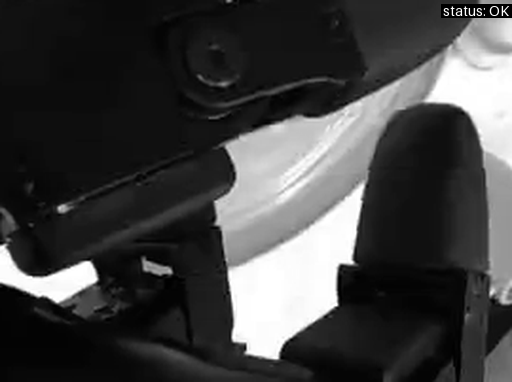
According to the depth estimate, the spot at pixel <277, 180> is 0.38 m from the camera.
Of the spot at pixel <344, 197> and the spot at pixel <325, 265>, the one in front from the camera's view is the spot at pixel <344, 197>.
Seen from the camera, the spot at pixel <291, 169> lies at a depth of 0.38 m.
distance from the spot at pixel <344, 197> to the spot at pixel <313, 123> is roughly 0.05 m
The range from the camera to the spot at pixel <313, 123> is 0.37 m.
